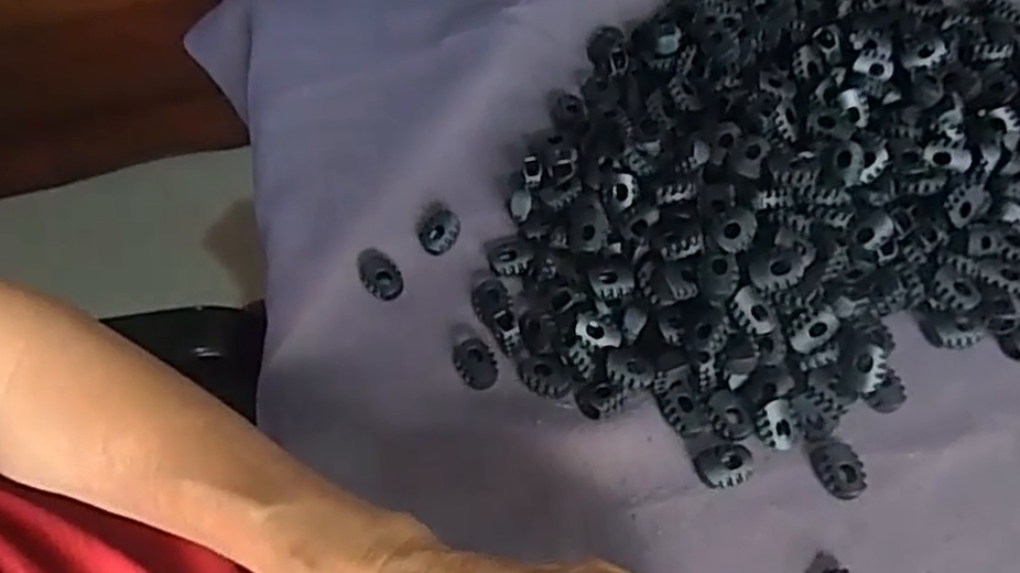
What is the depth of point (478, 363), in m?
0.356
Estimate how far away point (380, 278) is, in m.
0.385
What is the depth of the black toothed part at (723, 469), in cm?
33.5
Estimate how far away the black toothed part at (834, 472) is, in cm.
33.1
